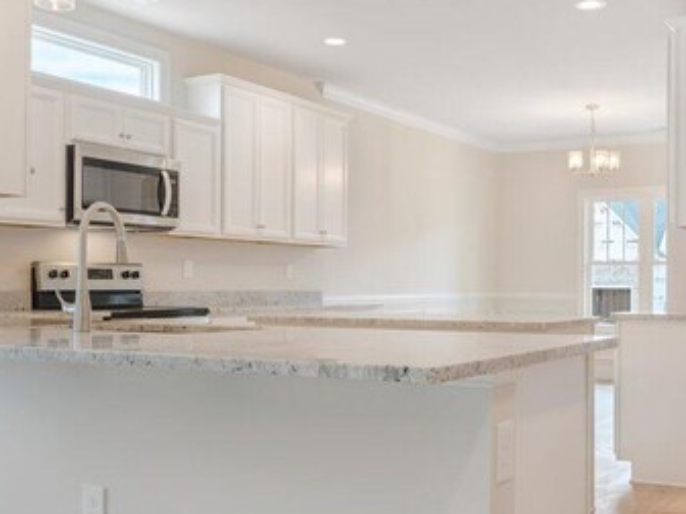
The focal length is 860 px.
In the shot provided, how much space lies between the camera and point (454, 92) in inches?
291

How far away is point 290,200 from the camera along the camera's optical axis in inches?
246

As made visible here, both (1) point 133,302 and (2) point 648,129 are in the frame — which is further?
(2) point 648,129

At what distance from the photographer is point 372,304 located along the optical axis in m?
7.75

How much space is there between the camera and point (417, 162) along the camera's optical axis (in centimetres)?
852

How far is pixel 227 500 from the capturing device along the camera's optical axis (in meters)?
2.17

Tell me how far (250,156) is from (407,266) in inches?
110

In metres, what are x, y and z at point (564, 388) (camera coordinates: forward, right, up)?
(2.18, 0.58, -0.34)

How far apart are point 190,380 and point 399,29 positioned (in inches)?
155

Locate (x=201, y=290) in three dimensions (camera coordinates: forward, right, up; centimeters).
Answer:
(597, -94, -23)

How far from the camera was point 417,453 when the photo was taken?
6.16 feet

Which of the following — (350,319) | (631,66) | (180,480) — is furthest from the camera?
(631,66)

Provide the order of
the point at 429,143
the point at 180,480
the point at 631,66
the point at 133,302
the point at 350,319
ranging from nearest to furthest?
the point at 180,480
the point at 350,319
the point at 133,302
the point at 631,66
the point at 429,143

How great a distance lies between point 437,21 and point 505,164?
15.2 feet

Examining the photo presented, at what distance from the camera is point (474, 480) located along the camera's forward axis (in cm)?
179

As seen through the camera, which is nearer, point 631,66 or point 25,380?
point 25,380

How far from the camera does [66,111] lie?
15.4 ft

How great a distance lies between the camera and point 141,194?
4.99m

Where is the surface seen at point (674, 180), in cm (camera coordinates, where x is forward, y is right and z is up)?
(455, 181, 42)

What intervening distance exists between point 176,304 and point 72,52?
5.38ft

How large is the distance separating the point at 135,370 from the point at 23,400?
1.45 ft

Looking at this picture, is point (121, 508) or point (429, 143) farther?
point (429, 143)

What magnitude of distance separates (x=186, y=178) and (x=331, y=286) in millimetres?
2117
